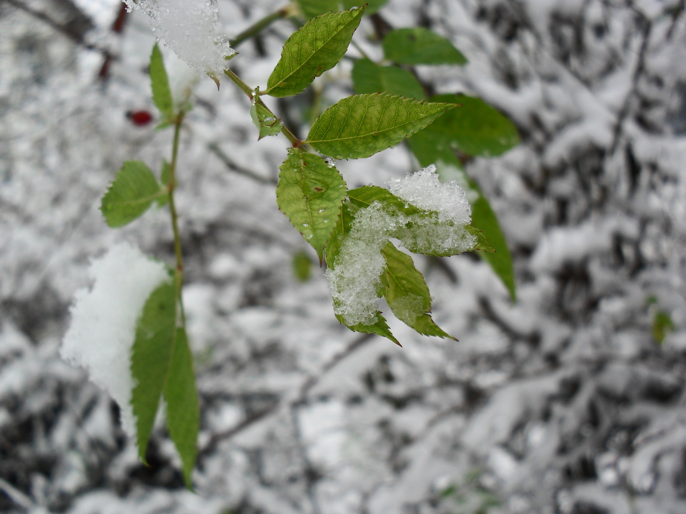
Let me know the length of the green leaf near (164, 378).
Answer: 4.4 centimetres
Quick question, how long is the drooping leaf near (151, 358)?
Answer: 3.9 centimetres
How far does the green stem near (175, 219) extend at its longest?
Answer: 4.8 centimetres
